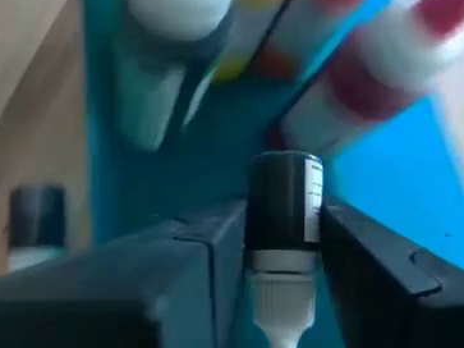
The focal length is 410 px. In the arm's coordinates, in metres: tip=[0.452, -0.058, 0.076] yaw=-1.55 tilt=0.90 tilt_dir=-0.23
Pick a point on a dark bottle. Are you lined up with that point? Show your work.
Dark bottle: at (284, 223)
Going straight down, the gripper lands at: (288, 209)
Offset right in the image ≈ -0.005 m
Offset up in the image ≈ -0.006 m
Image right, in the arm's axes = (cos(yaw), sin(yaw)) = (cos(-1.55), sin(-1.55)) = (0.021, -1.000)
Image up, in the arm's axes = (-sin(yaw), cos(yaw)) = (1.000, 0.021)
Move = offset right * image right + offset up * image up = -0.005 * (0.021, -1.000) + (-0.006) * (1.000, 0.021) = (-0.006, 0.005) m
Goal = tip + move = (0.452, -0.058) + (-0.006, 0.005) = (0.446, -0.053) m
Distance to move = sqrt((-0.006)^2 + 0.005^2) = 0.008 m
Lined up (within 0.02 m)? 0.008 < 0.02, so yes
